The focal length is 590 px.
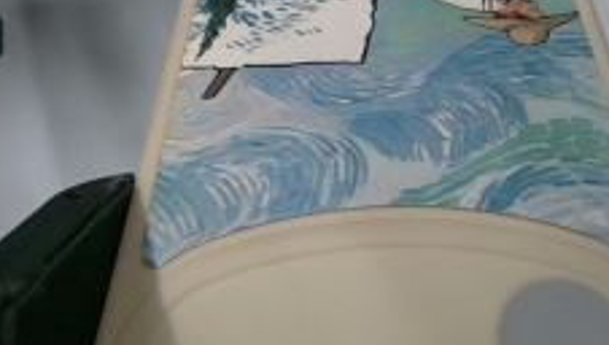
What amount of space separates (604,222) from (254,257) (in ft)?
0.155

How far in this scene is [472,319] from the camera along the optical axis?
0.072m

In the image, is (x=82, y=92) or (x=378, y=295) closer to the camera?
(x=378, y=295)

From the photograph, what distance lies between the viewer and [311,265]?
79 millimetres

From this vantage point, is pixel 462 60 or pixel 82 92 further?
pixel 82 92

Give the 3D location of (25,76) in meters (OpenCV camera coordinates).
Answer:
(-0.136, -0.047, 0.289)

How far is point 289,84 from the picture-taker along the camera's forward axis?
0.096 metres

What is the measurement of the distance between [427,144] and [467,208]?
0.040 feet

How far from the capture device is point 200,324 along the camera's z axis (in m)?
0.077

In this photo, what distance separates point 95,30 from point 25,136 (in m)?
0.067

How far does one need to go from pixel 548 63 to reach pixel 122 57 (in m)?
0.233

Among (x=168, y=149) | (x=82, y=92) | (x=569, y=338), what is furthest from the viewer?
(x=82, y=92)

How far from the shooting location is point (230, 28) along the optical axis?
0.349 ft

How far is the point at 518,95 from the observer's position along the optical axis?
0.288 ft

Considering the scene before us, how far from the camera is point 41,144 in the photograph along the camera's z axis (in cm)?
26.2

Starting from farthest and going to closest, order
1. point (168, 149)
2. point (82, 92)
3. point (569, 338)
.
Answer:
point (82, 92), point (168, 149), point (569, 338)

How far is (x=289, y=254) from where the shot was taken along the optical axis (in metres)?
0.080

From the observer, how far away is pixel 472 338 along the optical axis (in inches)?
2.79

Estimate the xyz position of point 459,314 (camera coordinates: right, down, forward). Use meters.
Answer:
(0.019, 0.018, 0.072)

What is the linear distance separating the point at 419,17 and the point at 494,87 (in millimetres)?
19

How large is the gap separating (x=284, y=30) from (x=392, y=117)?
0.027 metres

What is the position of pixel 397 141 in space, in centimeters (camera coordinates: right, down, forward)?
(1.4, -0.5, 8.7)

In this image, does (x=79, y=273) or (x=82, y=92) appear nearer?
(x=79, y=273)
